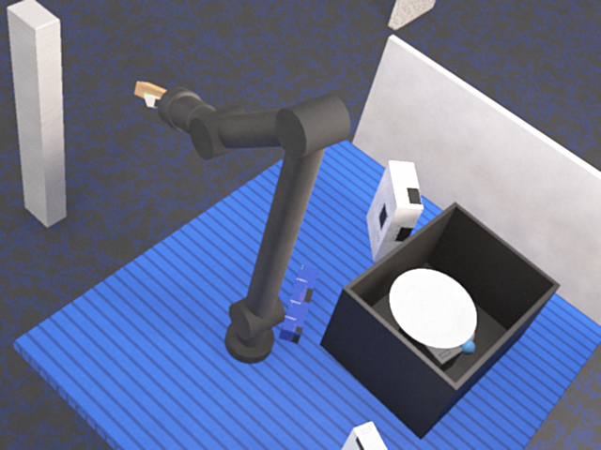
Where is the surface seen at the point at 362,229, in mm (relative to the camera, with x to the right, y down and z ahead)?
(159, 11, 2031)

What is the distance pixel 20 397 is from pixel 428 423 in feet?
4.451

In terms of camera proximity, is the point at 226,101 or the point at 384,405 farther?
the point at 226,101

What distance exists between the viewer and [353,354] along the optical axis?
170.3 cm

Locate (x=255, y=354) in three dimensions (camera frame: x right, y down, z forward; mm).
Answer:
(-95, 276, 1690)

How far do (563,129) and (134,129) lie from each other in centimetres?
201.0

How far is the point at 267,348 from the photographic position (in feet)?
5.597

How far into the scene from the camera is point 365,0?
4.170 metres

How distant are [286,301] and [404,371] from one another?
1.171 ft

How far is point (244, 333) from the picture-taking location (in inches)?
64.27

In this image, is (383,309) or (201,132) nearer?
(201,132)

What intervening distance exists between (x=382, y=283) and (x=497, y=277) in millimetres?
276

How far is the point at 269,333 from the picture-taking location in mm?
1731

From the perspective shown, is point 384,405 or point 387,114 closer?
point 384,405

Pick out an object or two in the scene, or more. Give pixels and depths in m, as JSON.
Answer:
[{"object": "box", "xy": [393, 208], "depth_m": 1.839}]

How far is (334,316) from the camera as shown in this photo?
1.684 metres

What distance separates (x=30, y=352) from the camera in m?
1.629

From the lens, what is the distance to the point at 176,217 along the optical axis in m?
2.974
